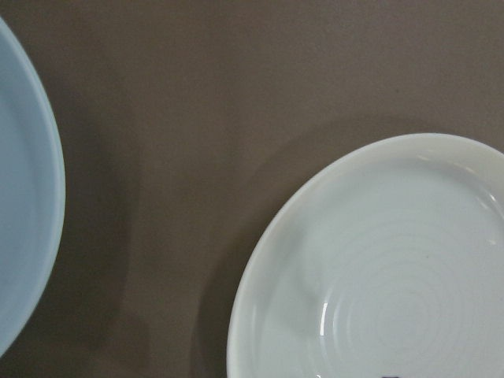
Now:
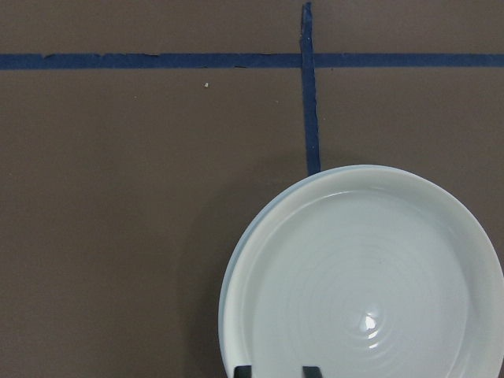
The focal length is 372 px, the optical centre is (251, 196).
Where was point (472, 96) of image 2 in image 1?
out of view
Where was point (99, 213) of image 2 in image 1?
out of view
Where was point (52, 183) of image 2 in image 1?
out of view
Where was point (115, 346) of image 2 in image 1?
out of view
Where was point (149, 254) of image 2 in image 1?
out of view
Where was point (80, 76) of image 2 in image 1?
out of view
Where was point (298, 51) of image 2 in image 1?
out of view
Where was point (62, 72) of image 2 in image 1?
out of view
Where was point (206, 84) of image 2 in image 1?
out of view
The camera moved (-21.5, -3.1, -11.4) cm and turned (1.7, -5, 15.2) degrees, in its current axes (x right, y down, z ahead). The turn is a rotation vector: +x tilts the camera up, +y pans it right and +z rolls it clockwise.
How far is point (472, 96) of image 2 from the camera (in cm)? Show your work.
Same point in image 1: out of view, so can't triangulate
Estimated depth ≈ 26.4 cm
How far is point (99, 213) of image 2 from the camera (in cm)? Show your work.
Same point in image 1: out of view, so can't triangulate
Estimated depth ≈ 22.8 cm
